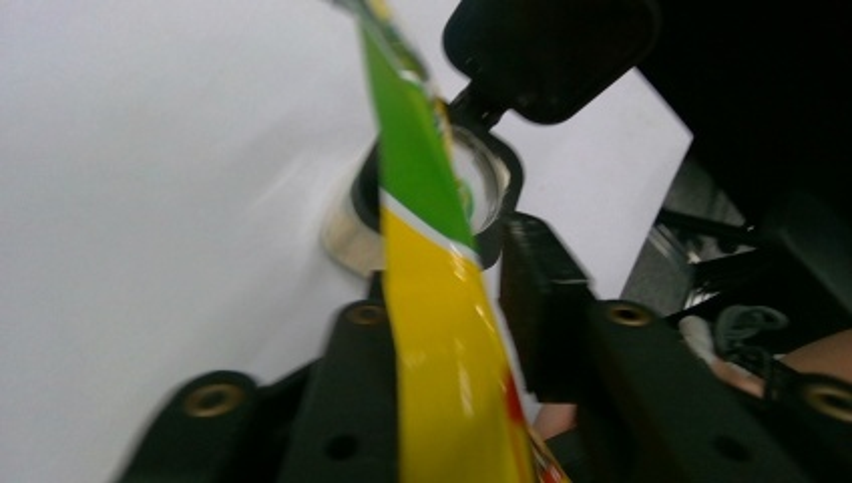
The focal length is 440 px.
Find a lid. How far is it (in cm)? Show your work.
Location: (549, 51)
Opposite edges: (451, 62), (640, 62)
Size in pixels = 640 - 451 = 189 px
Real size ≈ 8.1 cm
Distance = focal length × real size / size in pixels = 440 × 8.1 / 189 = 18.9 cm
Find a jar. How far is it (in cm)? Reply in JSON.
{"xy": [487, 186], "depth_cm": 21.7}
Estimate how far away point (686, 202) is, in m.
1.455
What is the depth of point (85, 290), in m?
0.197
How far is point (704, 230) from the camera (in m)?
1.320
